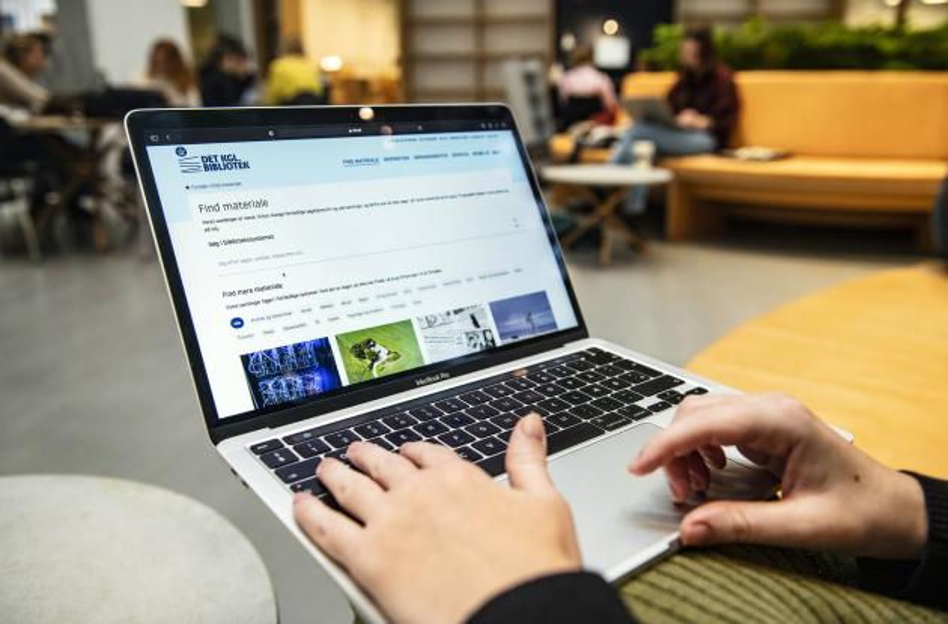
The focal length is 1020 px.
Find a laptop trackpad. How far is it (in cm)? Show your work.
Pixel: (629, 501)
Edge pixels: (569, 504), (760, 492)
Size in the image = √((760 - 569)² + (504 - 492)²) = 191 px
True size ≈ 10.5 cm
Distance = focal length · true size / size in the image = 1020 · 10.5 / 191 = 56.1 cm
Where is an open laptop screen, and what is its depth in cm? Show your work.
Pixel: (354, 254)
Edge pixels: (173, 254), (556, 251)
Size in the image = √((556 - 173)² + (254 - 251)²) = 383 px
True size ≈ 25.9 cm
Distance = focal length · true size / size in the image = 1020 · 25.9 / 383 = 69.0 cm
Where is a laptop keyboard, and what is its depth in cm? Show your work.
Pixel: (494, 415)
Edge pixels: (259, 456), (706, 388)
Size in the image = √((706 - 259)² + (456 - 388)²) = 452 px
True size ≈ 29.0 cm
Distance = focal length · true size / size in the image = 1020 · 29.0 / 452 = 65.4 cm
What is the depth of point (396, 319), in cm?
70.1
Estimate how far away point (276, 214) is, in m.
0.67
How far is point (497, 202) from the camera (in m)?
0.77
